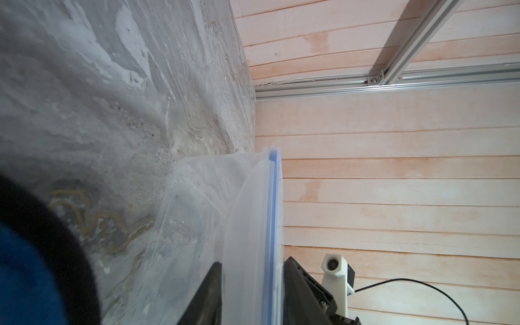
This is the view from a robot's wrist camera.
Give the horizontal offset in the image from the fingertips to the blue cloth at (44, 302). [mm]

82 to the left

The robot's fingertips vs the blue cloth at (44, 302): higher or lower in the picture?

higher

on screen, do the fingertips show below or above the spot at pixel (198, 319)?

above

